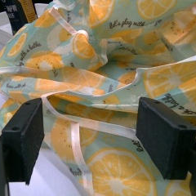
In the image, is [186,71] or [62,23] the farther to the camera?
[62,23]

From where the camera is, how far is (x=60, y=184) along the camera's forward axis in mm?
134

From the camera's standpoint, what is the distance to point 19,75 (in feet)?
0.609

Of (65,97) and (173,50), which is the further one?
(173,50)

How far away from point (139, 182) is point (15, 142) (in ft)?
0.305

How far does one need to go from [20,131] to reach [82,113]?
0.093m

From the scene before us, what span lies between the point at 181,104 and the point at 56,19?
0.153 metres

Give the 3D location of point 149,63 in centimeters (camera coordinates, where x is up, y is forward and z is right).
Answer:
(4.1, 21.7, 6.0)

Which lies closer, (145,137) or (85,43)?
(145,137)

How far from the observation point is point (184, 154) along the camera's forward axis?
7.2 centimetres

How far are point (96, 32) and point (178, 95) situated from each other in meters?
0.113

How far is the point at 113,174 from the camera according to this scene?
0.130 metres

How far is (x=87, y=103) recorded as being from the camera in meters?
0.146

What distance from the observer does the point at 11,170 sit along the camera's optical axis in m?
0.068

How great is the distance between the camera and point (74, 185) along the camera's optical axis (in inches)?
5.25

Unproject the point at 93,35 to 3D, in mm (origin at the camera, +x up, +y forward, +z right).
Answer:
(67, 191, -5)

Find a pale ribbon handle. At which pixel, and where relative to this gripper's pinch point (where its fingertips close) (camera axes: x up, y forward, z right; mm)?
(76, 143), offset (-29, 25, -11)

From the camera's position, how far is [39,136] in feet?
0.303
